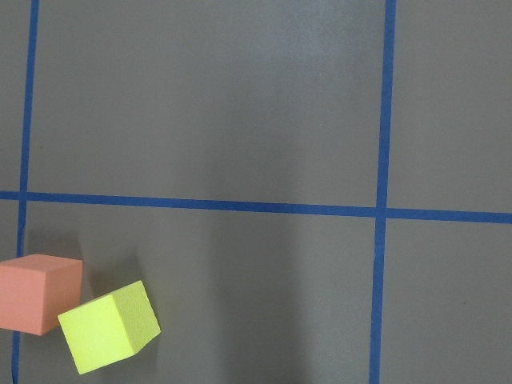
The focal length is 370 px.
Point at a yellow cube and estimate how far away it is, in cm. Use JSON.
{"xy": [110, 327], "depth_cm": 34.4}
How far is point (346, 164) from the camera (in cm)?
37.5
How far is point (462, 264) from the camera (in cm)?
35.8
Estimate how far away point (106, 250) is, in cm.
41.3
